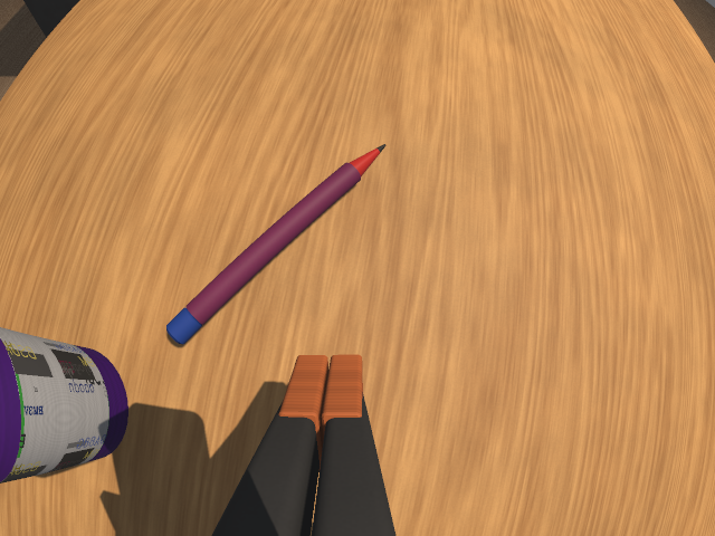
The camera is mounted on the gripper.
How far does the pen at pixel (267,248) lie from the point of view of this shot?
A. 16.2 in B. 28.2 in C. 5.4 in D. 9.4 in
C. 5.4 in
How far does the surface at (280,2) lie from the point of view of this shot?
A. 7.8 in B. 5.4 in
A. 7.8 in
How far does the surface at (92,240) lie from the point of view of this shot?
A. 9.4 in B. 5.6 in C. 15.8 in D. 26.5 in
B. 5.6 in
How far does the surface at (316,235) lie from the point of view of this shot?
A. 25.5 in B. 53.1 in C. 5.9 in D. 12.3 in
C. 5.9 in
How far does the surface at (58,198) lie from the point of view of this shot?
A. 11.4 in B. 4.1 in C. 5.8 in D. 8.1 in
C. 5.8 in
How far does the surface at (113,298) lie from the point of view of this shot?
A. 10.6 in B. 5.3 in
B. 5.3 in
